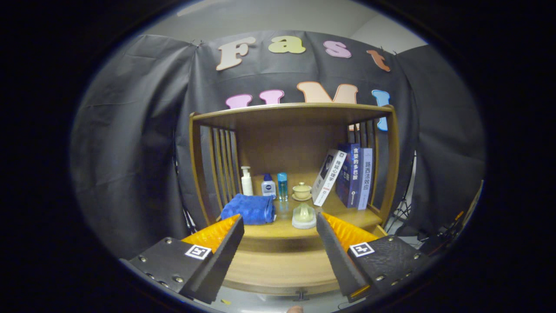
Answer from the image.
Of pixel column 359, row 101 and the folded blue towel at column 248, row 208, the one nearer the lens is the folded blue towel at column 248, row 208.
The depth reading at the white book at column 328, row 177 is 20.1 in.
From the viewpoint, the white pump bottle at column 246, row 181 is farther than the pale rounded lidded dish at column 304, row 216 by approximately 8.1 in.
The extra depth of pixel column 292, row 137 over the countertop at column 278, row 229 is 11.1 in.
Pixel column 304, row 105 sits 11.6 in from the camera.
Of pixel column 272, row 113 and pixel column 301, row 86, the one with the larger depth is pixel column 301, row 86.
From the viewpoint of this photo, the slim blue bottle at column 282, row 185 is 23.9 in away.
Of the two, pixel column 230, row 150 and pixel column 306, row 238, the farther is pixel column 230, row 150.
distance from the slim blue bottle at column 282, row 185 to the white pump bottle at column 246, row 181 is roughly 6.1 in
